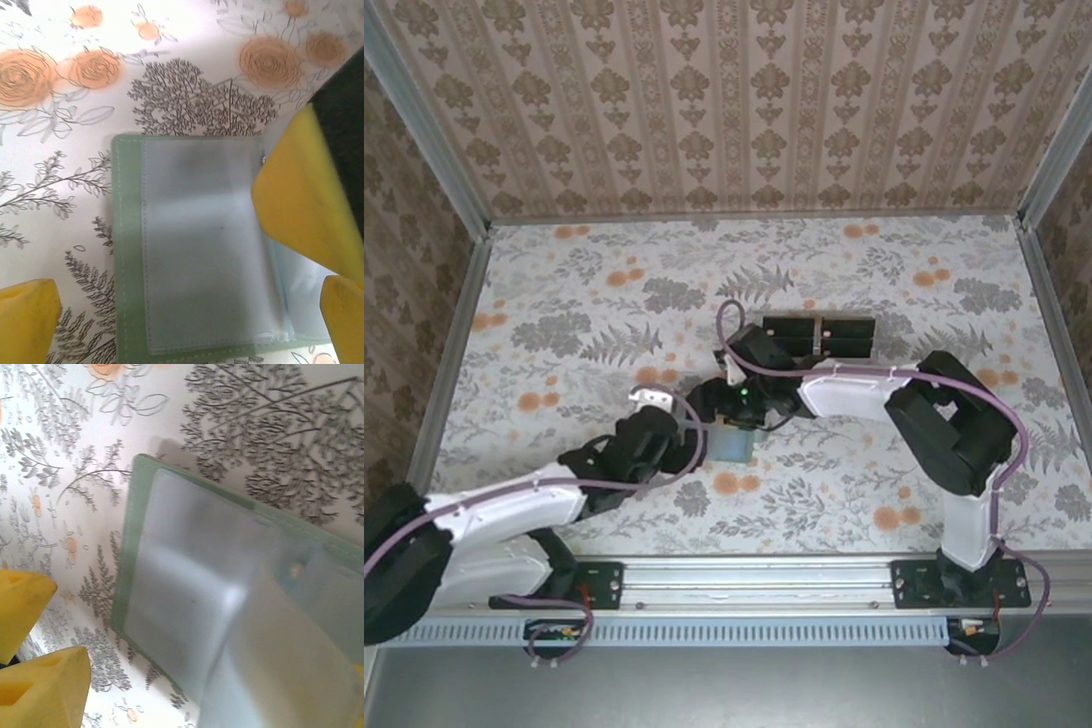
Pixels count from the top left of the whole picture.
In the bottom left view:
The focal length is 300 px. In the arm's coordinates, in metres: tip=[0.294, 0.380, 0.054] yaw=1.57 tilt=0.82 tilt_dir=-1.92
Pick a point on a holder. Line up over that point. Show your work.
Holder: pixel (277, 667)
Where the gripper would land: (232, 626)
Gap right in the image: about 0.027 m
Gap up in the image: about 0.003 m
Image right, in the arm's axes = (cos(yaw), sin(yaw)) = (cos(1.57), sin(1.57)) = (0.001, 1.000)
Image up, in the arm's axes = (-sin(yaw), cos(yaw)) = (-1.000, 0.001)
Move = gap right * image right + gap up * image up = 0.027 * (0.001, 1.000) + 0.003 * (-1.000, 0.001) = (-0.003, 0.027) m
Goal = tip + move = (0.294, 0.380) + (-0.003, 0.027) = (0.291, 0.407) m
Distance to move = sqrt((-0.003)^2 + 0.027^2) = 0.027 m
Lined up before moving (within 0.02 m)? 0.027 >= 0.02, so no
